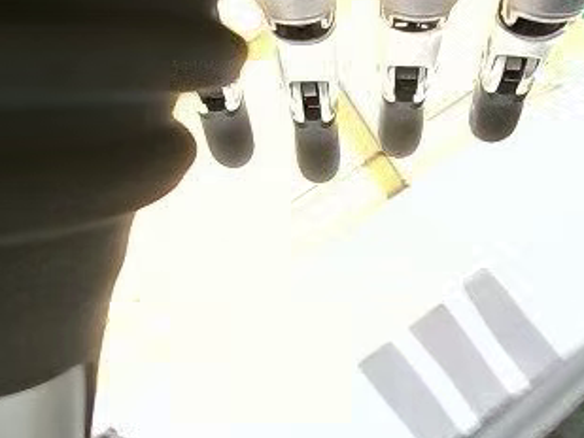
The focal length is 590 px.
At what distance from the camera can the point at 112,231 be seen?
2.48 inches

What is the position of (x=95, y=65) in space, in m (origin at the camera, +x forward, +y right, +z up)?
(0.055, -0.017, 0.013)

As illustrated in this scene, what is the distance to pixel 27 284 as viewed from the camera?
0.059m

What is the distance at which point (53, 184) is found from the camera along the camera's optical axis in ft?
0.185

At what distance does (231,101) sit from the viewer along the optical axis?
0.508ft

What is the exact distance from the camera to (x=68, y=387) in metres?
0.068

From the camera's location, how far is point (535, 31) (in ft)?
0.426

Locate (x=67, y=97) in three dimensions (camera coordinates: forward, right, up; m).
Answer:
(0.054, -0.019, 0.010)

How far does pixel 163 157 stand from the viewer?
6.4cm

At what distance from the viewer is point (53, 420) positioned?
6.8cm

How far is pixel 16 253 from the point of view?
0.057 meters

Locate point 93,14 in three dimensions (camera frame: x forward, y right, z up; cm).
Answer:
(5.3, -1.6, 1.6)
